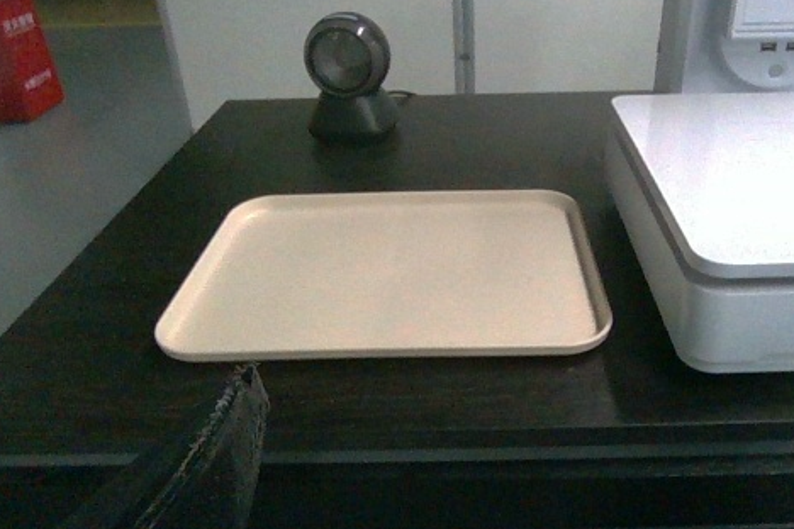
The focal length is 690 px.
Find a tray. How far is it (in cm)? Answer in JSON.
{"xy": [365, 272], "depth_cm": 52.4}
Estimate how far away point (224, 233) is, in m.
0.563
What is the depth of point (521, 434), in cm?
38.5
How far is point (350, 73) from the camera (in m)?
0.741
